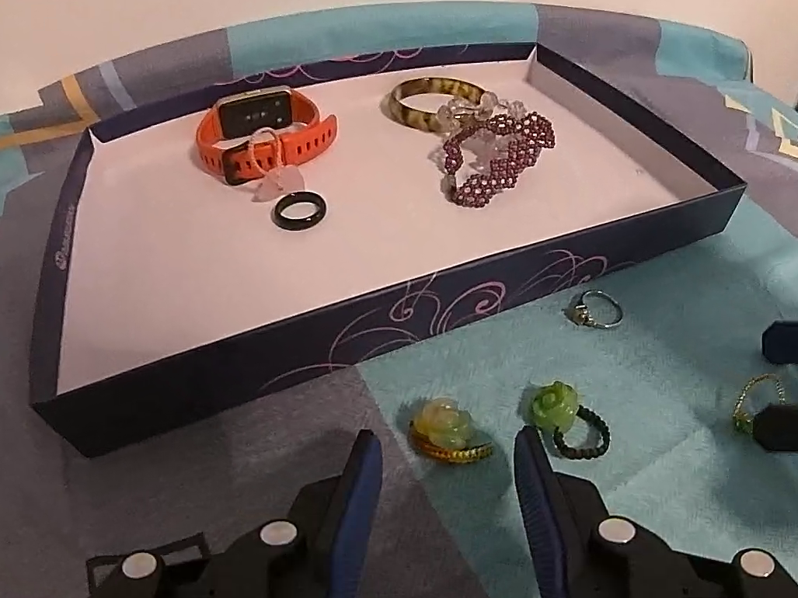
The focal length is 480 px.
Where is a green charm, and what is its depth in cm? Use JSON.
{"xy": [552, 410], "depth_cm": 13.7}
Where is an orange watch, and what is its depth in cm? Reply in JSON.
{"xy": [229, 151], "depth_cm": 19.0}
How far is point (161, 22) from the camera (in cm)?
23.5
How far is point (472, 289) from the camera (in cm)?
14.8
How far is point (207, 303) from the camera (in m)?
0.158
